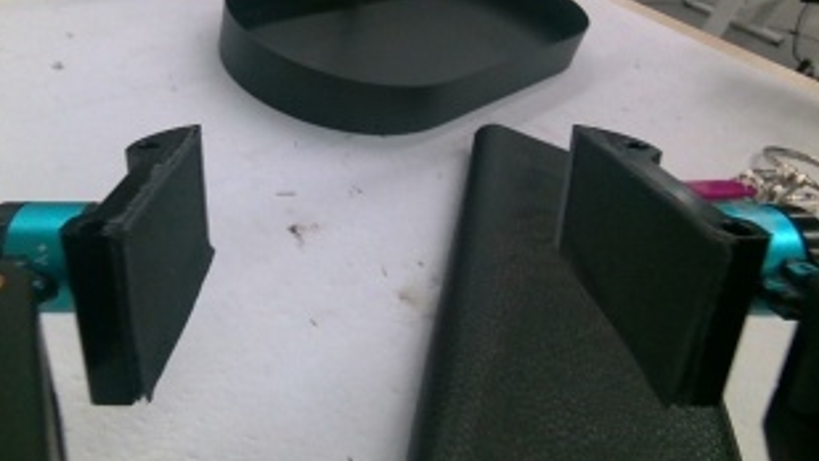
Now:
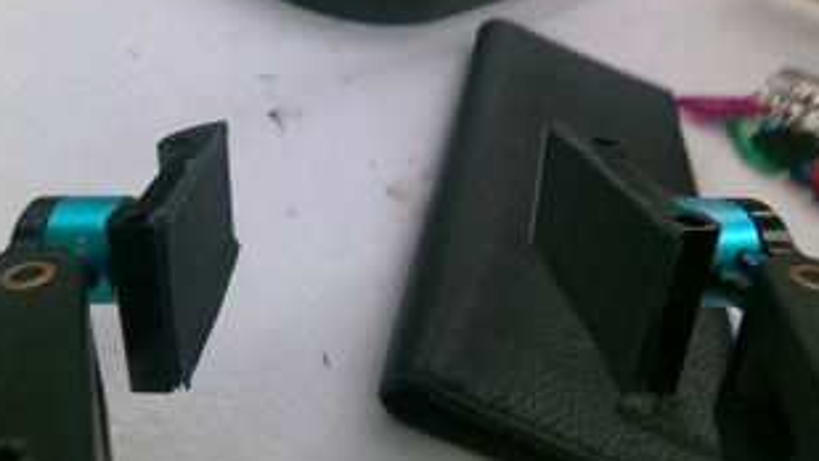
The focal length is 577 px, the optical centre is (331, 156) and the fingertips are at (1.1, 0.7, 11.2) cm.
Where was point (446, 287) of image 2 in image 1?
[456, 389]
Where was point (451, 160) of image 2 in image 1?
[457, 259]
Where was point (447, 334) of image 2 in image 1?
[459, 435]
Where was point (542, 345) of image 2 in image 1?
[546, 442]
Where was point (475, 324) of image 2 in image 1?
[484, 424]
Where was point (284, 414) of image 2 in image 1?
out of view
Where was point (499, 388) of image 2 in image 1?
out of view
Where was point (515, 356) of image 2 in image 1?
[522, 453]
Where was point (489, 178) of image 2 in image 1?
[491, 281]
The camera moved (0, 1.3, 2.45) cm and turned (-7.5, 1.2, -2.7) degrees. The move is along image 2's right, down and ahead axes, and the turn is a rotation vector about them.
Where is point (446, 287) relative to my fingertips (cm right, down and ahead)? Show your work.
Same point in image 1: (456, 389)
Lens distortion: small, but there's too little parallax to triangulate reliably
Estimated depth: about 15.6 cm
Right of the camera = (x - centre x) * depth / focal length = (446 - 331) * 15.6 / 577 = 3.1 cm
Down from the camera = (y - centre y) * depth / focal length = (287 - 156) * 15.6 / 577 = 3.5 cm
Offset = (right, down, depth) - fingertips = (3.1, 3.5, 15.6) - (1.1, 0.7, 11.2) = (2.0, 2.8, 4.4) cm
If I closed now, would that point be between the fingertips? no
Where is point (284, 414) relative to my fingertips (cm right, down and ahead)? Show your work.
Same point in image 1: out of view, so can't triangulate
Estimated depth: about 13.2 cm
Right of the camera = (x - centre x) * depth / focal length = (284 - 331) * 13.2 / 577 = -1.1 cm
Down from the camera = (y - centre y) * depth / focal length = (414 - 156) * 13.2 / 577 = 5.9 cm
Offset = (right, down, depth) - fingertips = (-1.1, 5.9, 13.2) - (1.1, 0.7, 11.2) = (-2.2, 5.2, 2.0) cm
If I closed now, would that point be between the fingertips? no
